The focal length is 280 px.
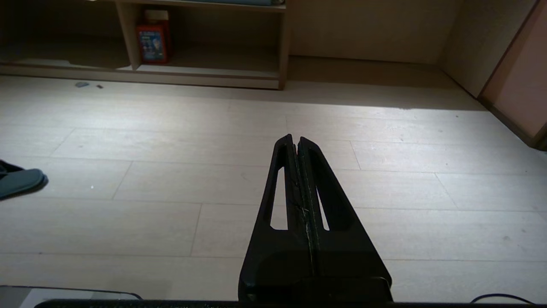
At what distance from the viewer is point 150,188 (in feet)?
3.109

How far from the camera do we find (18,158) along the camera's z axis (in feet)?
3.351

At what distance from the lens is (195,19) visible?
5.708 feet

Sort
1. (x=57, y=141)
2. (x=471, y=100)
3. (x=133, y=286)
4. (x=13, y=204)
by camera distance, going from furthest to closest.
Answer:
1. (x=471, y=100)
2. (x=57, y=141)
3. (x=13, y=204)
4. (x=133, y=286)

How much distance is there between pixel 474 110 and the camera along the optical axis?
1535 mm

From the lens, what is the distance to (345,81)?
5.508 ft

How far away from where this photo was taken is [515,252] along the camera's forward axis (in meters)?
0.848

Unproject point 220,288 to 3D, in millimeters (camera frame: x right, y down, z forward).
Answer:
(-141, 349, 713)

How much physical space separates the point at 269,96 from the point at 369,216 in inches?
33.09

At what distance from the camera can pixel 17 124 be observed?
1.173m

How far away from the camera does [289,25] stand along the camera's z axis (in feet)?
4.386

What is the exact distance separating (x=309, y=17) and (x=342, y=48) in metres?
0.319

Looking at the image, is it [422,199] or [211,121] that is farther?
[211,121]

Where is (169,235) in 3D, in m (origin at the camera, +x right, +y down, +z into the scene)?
(-0.314, 0.242, 0.818)

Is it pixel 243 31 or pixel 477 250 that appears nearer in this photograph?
pixel 477 250

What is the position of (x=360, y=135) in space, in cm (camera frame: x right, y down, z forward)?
(39.2, -8.6, 127.2)

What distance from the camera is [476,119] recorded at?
1462 millimetres

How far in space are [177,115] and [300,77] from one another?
777mm

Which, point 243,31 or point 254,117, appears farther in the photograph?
point 243,31

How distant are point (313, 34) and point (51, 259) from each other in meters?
1.786

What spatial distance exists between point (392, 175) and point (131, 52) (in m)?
1.383

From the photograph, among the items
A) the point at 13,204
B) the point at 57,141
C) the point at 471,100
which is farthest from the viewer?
the point at 471,100

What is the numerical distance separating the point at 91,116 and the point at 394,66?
1856mm
